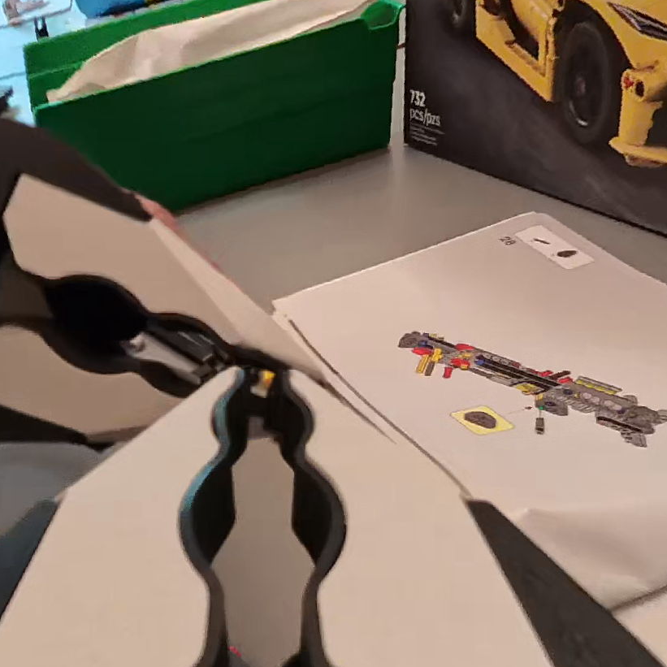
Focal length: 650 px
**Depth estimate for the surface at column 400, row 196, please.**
21 inches

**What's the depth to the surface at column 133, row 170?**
20 inches

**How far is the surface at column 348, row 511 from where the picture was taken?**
4 inches

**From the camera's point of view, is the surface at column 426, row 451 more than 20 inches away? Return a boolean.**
false

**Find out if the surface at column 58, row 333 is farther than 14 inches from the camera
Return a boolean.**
false

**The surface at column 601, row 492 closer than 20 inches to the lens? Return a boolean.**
true

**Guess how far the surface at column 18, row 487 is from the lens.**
12 inches

